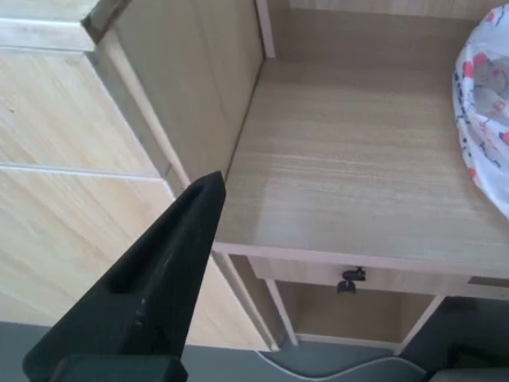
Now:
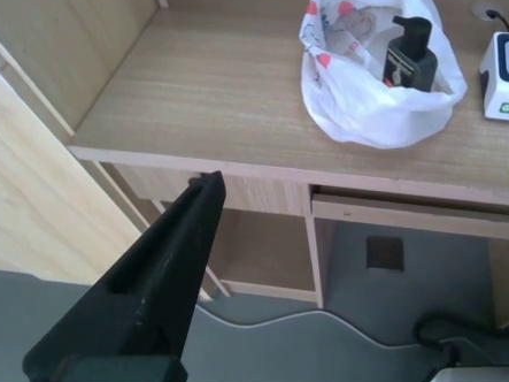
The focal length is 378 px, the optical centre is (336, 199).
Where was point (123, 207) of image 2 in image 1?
[233, 286]
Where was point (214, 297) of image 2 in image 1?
[281, 346]
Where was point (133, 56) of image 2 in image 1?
[254, 121]
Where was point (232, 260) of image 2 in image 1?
[307, 310]
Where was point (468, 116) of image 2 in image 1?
out of view
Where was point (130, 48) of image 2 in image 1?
[247, 111]
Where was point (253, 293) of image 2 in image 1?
[323, 342]
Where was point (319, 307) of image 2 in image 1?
[395, 354]
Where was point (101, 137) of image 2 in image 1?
[245, 229]
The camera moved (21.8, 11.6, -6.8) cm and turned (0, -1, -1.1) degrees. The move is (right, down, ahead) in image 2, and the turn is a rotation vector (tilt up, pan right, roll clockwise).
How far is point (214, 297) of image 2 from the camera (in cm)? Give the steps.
Same point in image 1: (281, 346)
Lens distortion: small
With the camera's turn undone = (281, 346) rotated by (0, 1, 1.1) degrees = (285, 345)
Parallax in x = 285 - 214 = 71 px
Pixels from centre = 285 - 336 = -51 px
Depth = (focal length * move right - pixels from centre * move ahead) / parallax = (378 * 21.8 - (-51) * (-6.8)) / 71 = (8240.4 - 346.8) / 71 = 7893.6 / 71 = 111.2 cm
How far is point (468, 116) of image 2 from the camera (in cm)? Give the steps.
Same point in image 1: out of view, so can't triangulate
Estimated depth ≈ 53.6 cm
